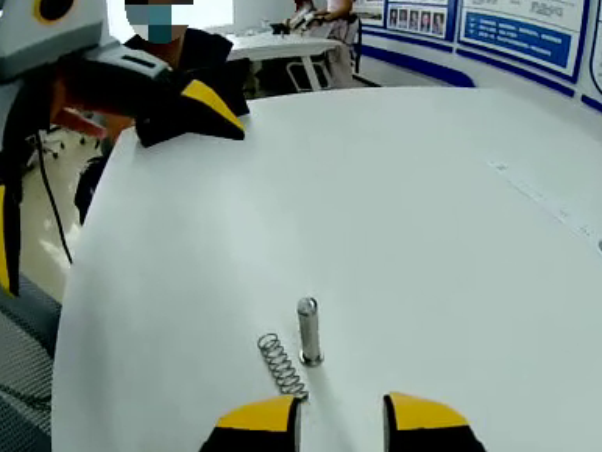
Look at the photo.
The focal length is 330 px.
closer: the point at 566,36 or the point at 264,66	point at 566,36
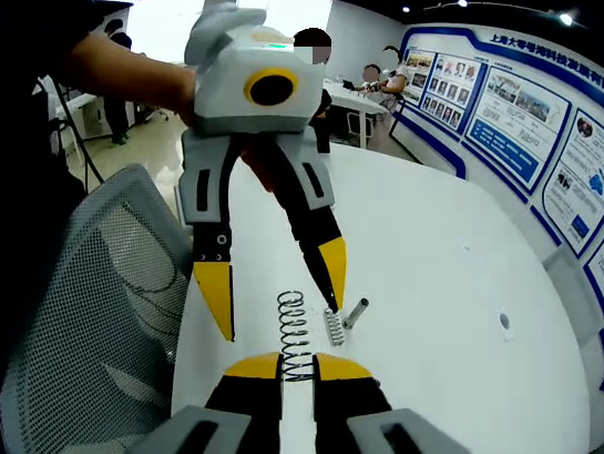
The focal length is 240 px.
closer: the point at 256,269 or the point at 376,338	point at 376,338
